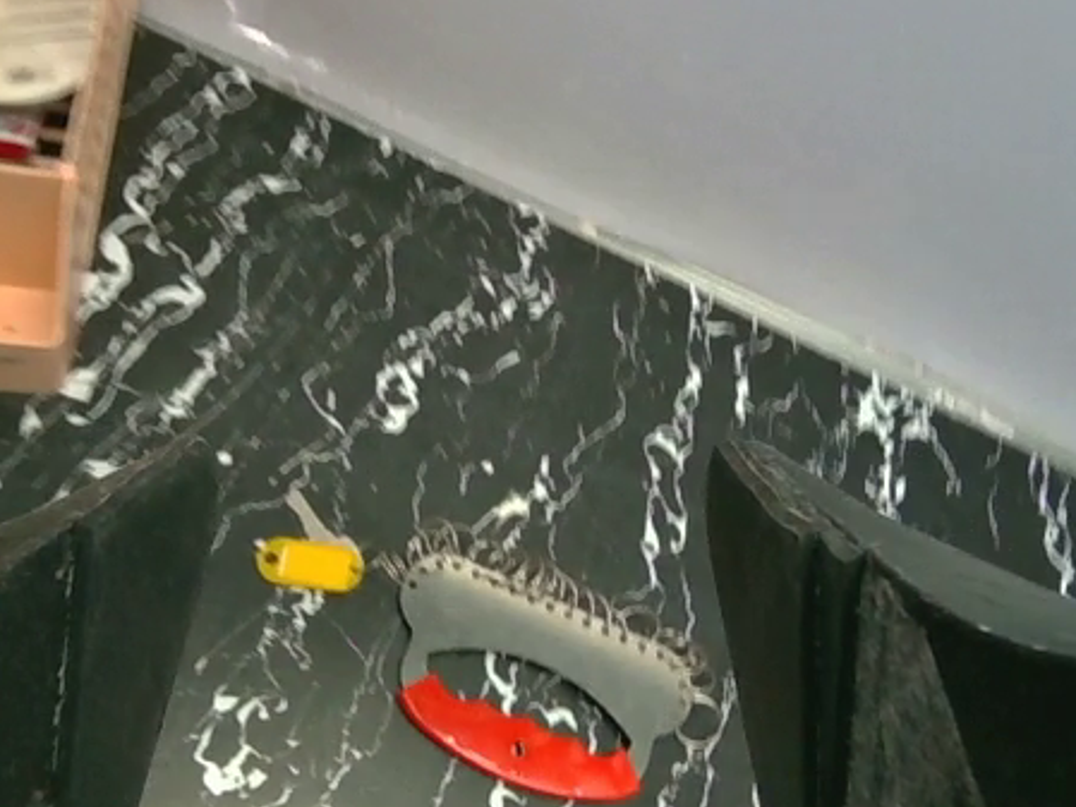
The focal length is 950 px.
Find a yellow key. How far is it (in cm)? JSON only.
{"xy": [288, 561], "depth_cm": 44.1}
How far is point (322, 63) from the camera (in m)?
0.63
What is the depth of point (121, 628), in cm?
10.3
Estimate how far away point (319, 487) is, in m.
0.47
